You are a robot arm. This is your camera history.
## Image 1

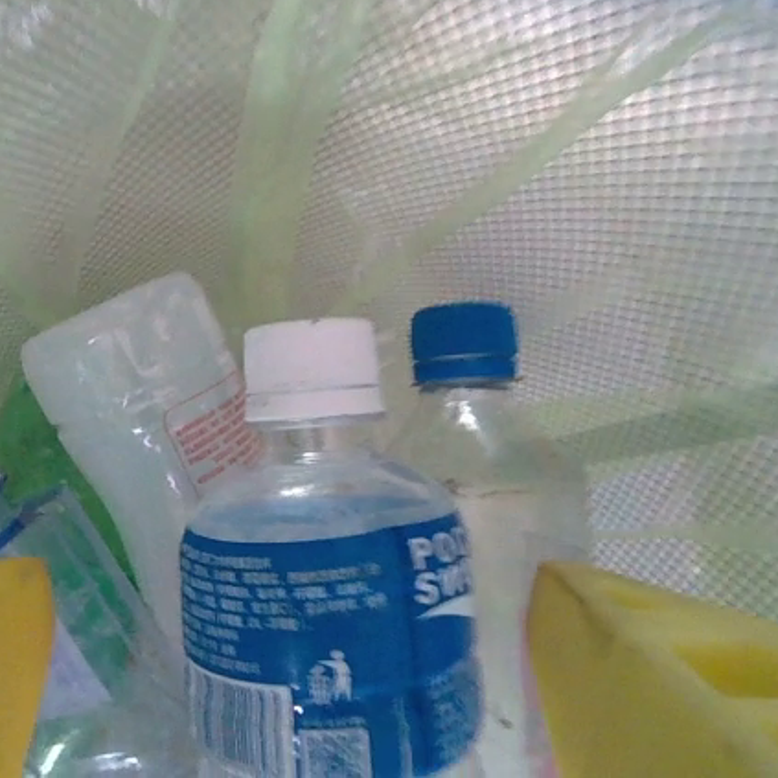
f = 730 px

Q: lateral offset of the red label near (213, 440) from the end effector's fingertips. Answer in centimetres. Left by 2.0 centimetres.
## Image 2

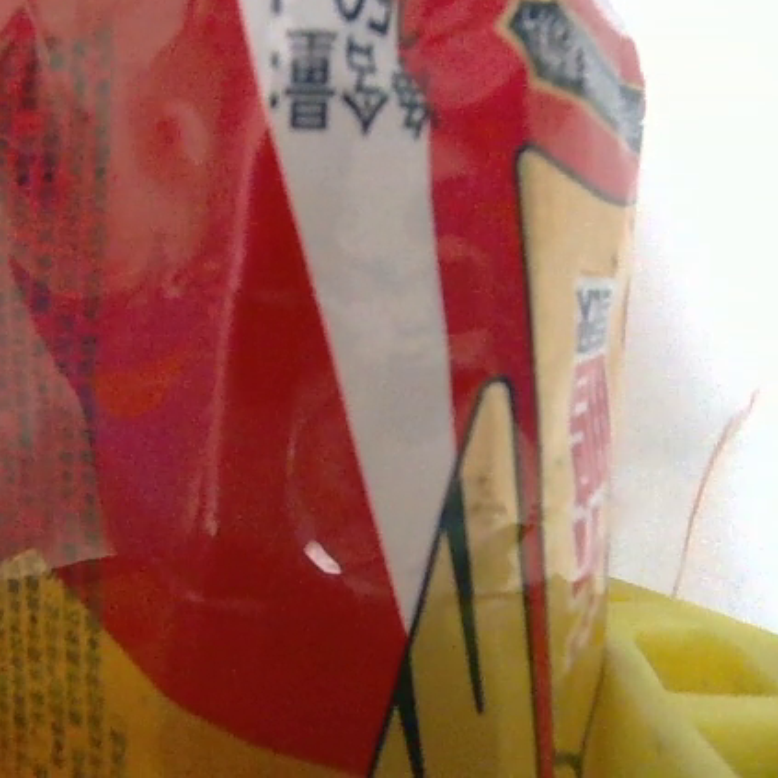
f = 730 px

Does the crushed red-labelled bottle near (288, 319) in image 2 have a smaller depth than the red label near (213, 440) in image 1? Yes.
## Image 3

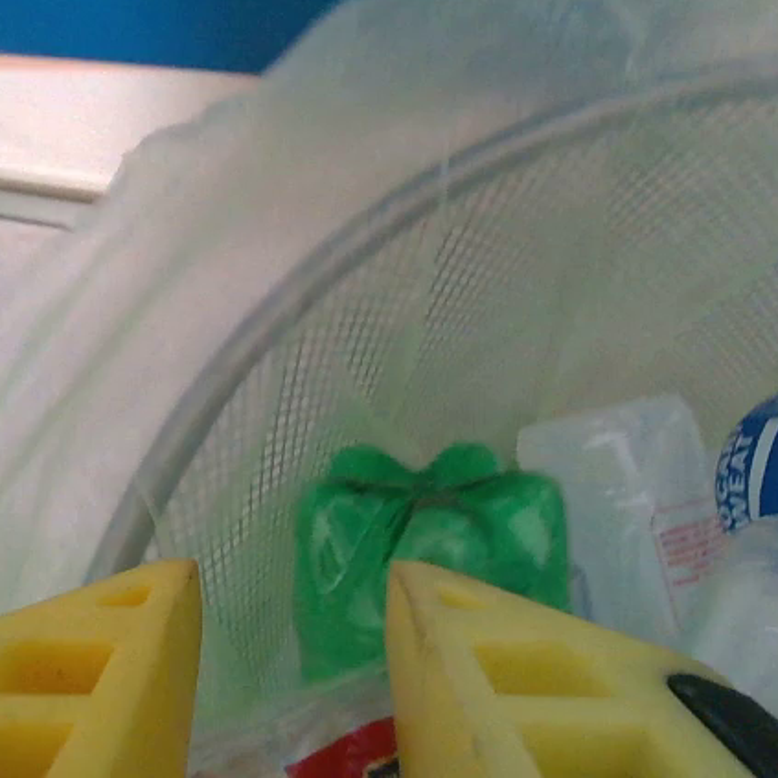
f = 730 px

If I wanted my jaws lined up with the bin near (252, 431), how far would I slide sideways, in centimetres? Left by 0.7 centimetres.
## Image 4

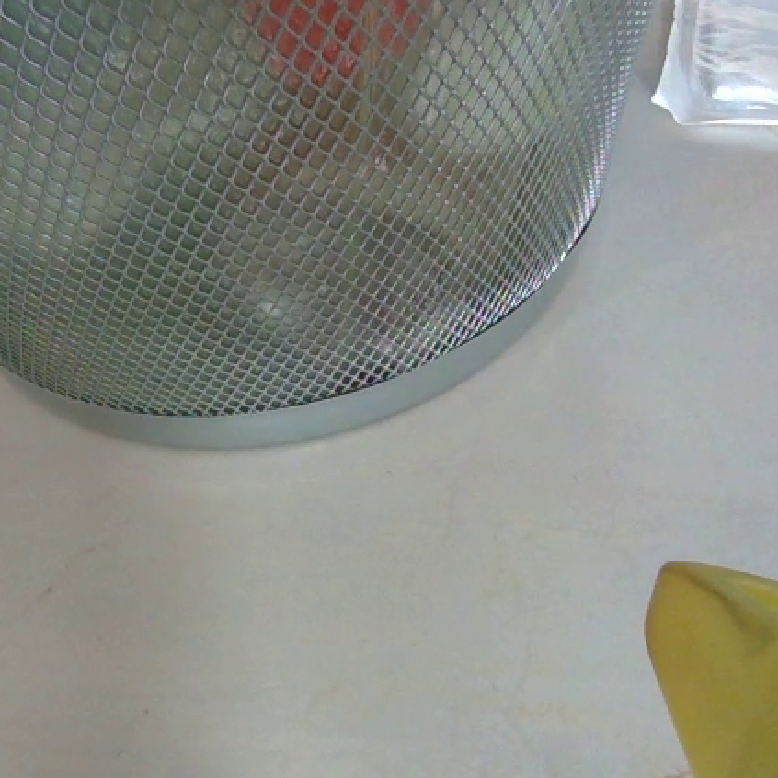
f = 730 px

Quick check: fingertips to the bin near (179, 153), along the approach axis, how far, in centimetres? 4.2 centimetres.
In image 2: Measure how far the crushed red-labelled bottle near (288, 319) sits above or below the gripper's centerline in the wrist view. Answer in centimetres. Up by 4.9 centimetres.
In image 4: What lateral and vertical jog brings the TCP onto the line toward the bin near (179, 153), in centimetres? Left by 1.8 centimetres; up by 4.8 centimetres.
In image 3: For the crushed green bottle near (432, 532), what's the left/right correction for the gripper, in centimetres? Right by 2.9 centimetres.
